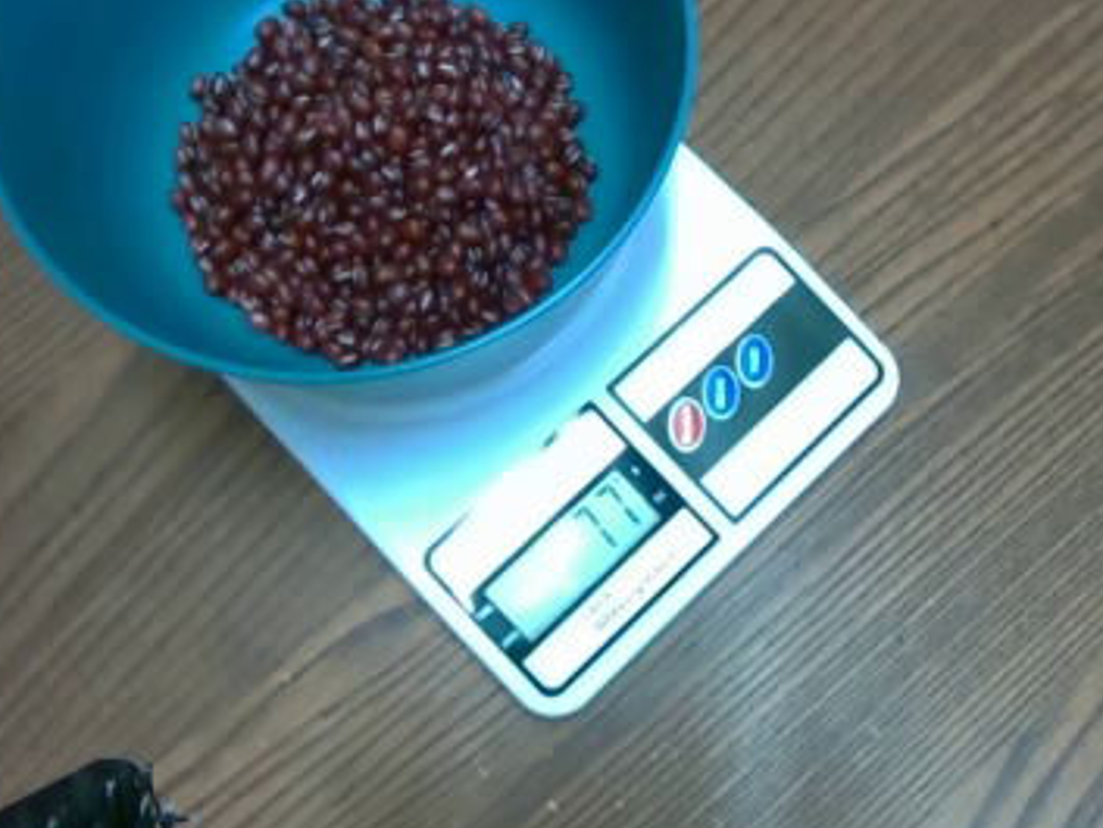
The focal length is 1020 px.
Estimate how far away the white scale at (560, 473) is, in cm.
30.8
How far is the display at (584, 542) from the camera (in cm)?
29.2
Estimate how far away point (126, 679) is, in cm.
30.1
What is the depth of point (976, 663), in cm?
30.9
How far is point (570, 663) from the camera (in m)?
0.29
